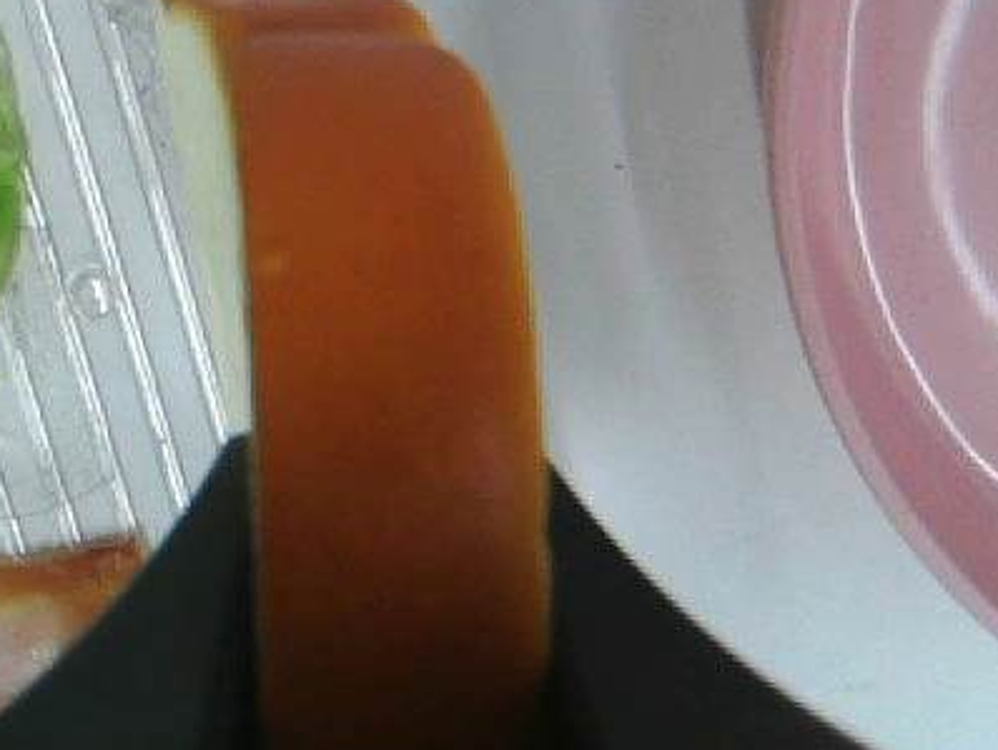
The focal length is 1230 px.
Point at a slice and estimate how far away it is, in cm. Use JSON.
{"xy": [337, 144], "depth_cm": 8.6}
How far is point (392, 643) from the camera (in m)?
0.078
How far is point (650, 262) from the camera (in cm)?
20.6
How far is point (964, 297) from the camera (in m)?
0.192
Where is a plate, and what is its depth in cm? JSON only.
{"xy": [971, 68], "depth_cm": 18.6}
